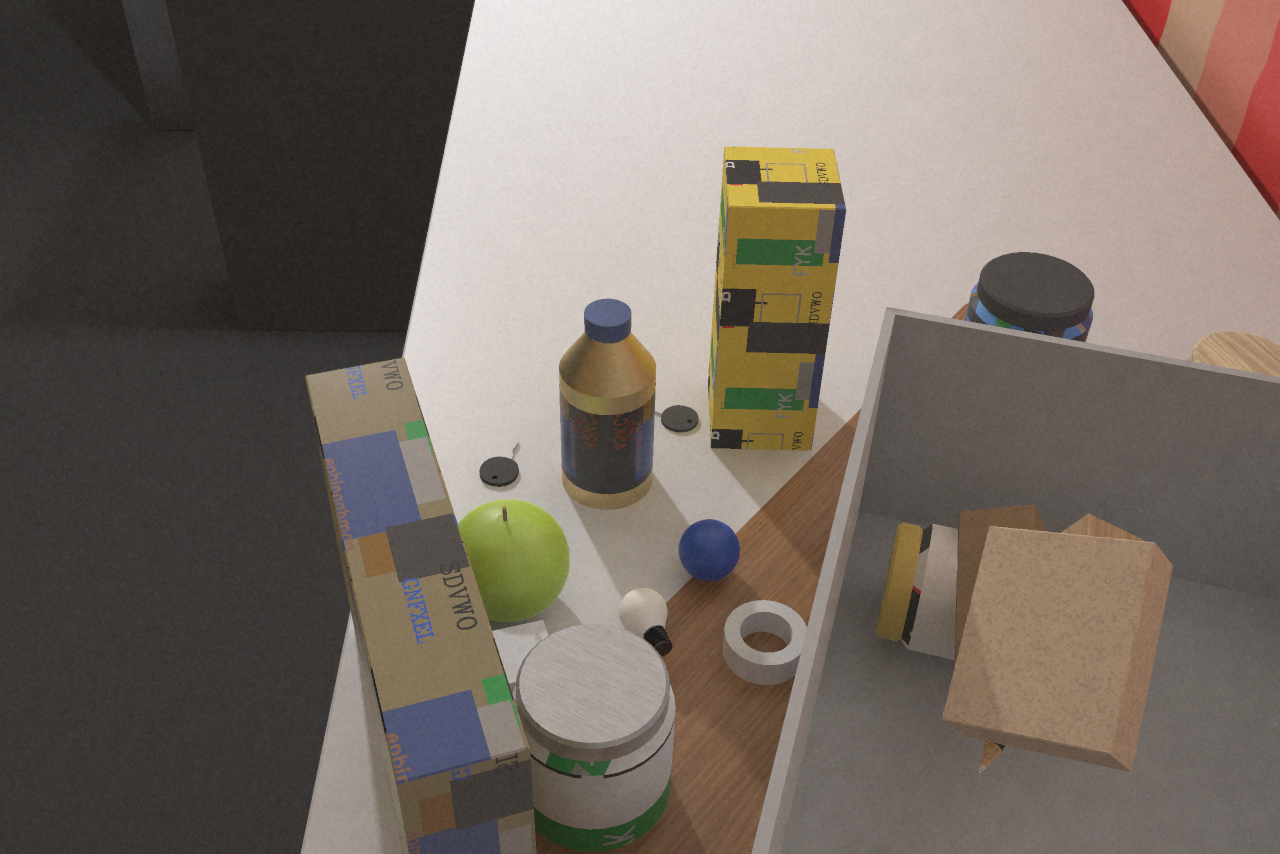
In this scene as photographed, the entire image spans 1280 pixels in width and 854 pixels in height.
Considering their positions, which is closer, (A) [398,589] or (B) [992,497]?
(A) [398,589]

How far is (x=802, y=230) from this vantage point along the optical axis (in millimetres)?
811

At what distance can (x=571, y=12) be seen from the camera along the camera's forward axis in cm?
150.0

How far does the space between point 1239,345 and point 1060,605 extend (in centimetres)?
26.4

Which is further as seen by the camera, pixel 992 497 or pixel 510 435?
pixel 510 435

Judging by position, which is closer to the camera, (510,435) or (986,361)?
(986,361)

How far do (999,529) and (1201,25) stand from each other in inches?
38.95

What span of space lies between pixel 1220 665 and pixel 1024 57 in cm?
85.5

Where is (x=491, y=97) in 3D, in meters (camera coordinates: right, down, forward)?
(-0.154, -0.342, 1.337)

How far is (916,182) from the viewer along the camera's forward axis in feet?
4.016

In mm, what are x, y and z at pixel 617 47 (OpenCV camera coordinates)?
(-25, -422, 1432)

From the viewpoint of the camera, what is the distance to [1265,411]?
29.34 inches

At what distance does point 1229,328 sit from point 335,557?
1172 millimetres

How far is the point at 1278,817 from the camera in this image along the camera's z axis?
71.0 cm

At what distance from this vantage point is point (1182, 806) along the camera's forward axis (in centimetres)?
71.4

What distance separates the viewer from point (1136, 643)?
60.6cm

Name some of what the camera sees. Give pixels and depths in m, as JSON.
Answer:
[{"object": "key", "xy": [501, 467], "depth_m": 0.910}, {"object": "jar", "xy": [596, 735], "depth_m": 0.631}]

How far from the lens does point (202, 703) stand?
1.575 m
